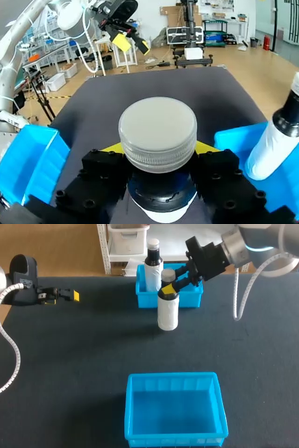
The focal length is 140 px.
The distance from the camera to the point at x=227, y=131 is 0.22 metres.
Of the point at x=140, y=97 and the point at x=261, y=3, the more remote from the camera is the point at x=261, y=3.
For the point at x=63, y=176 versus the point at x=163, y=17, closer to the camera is the point at x=63, y=176.
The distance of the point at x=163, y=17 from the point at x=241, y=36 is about 2.48 metres.
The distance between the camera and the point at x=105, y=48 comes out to 3.87 metres.
